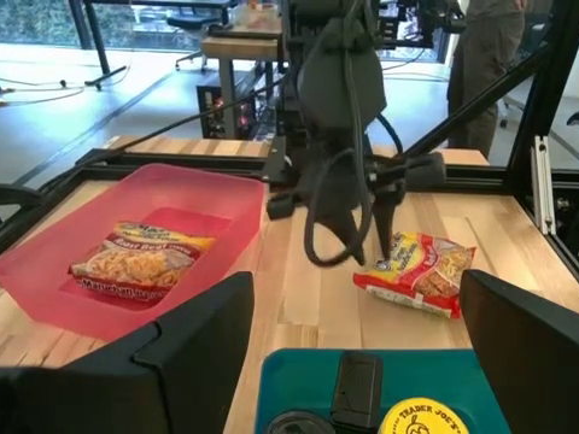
Which direction should the red-and-yellow ramen packet @ (415, 279) be pushed, toward the camera or away from the camera, so it ends up the same distance from the lens as the yellow-lidded jar?
Toward the camera
Should a hand pushing the red-and-yellow ramen packet @ (415, 279) toward the gripper rest on its left side, camera's view?
No
Where would you grab the yellow-lidded jar, its right or left side, to pull it out toward the nearest side edge of the image?
Right
If a gradient fades the image to black at its top edge, which of the red-and-yellow ramen packet @ (415, 279) or the yellow-lidded jar would be dimmed more?
The red-and-yellow ramen packet
